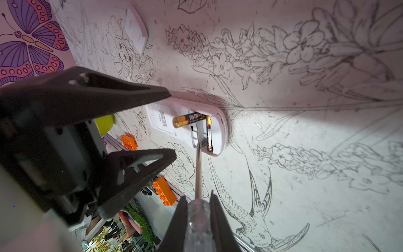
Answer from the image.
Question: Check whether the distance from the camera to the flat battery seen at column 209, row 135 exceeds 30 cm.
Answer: No

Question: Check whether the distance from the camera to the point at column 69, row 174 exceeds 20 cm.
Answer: No

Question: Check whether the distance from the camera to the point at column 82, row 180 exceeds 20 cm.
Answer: No

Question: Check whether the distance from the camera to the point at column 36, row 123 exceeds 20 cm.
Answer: No

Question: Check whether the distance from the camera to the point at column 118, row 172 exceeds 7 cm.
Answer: Yes

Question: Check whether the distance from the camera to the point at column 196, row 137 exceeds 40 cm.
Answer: No

